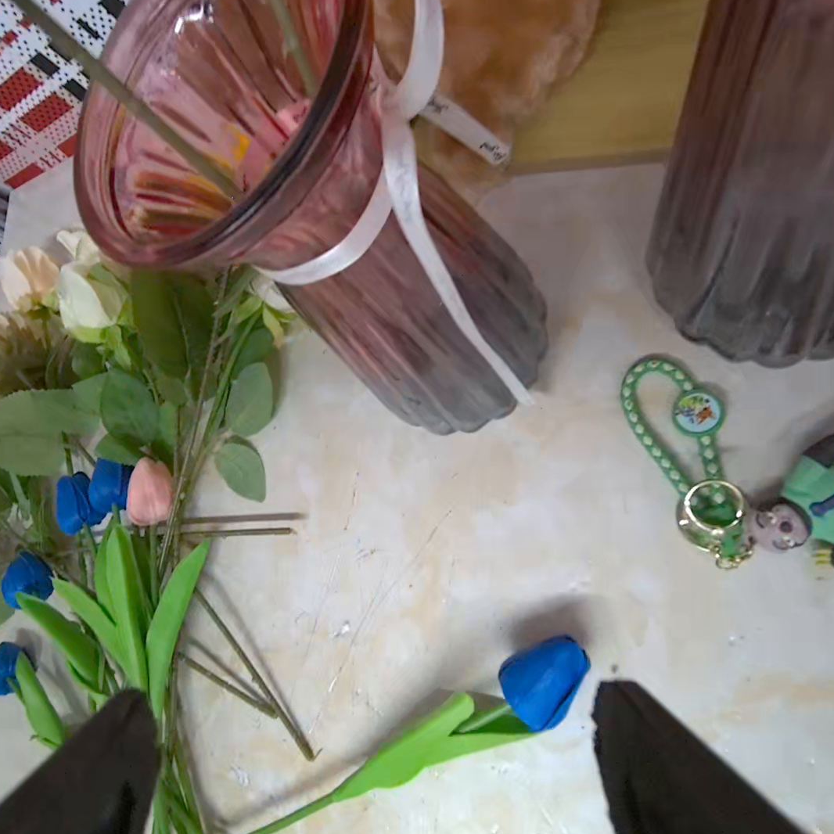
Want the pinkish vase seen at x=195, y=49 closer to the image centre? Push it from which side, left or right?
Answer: left
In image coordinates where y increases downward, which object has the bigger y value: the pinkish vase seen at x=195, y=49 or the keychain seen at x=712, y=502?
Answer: the keychain
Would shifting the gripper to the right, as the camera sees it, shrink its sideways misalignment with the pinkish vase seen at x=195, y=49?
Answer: no
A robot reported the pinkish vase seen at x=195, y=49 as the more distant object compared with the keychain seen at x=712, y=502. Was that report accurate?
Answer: no
